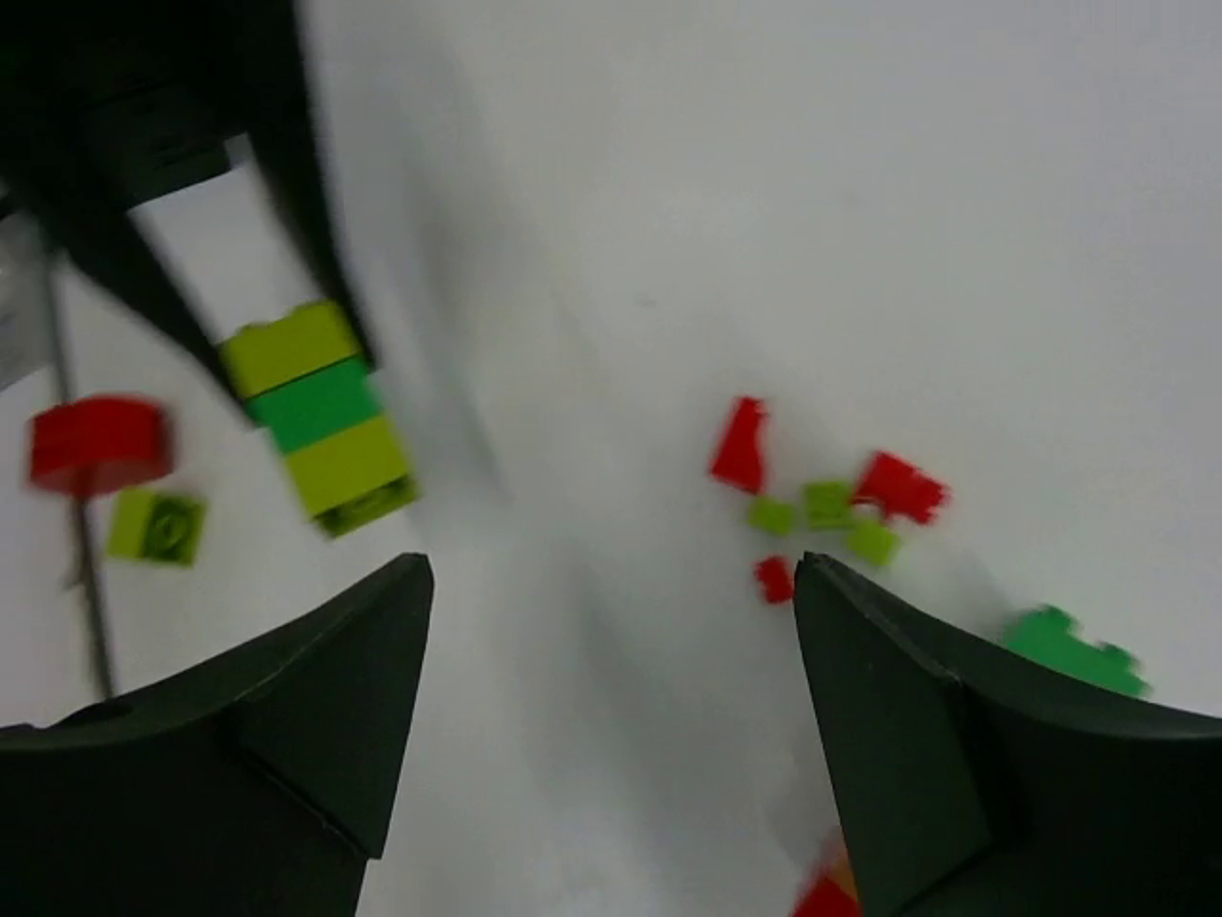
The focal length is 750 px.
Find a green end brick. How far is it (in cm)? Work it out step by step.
Pixel: (871, 539)
Endpoints: (853, 531), (895, 553)
Apparent size = √((895 - 853)² + (553 - 531)²) = 47 px
Real size ≈ 1.5 cm
Distance from the camera = focal length × real size / apparent size = 750 × 1.5 / 47 = 23.9 cm
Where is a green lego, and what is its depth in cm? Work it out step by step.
Pixel: (825, 497)
Endpoints: (827, 480), (829, 528)
Apparent size = √((829 - 827)² + (528 - 480)²) = 48 px
Real size ≈ 1.7 cm
Distance from the camera = focal length × real size / apparent size = 750 × 1.7 / 48 = 26.6 cm
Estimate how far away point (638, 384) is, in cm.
30.6
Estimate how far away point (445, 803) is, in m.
0.28
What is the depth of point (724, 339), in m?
0.30
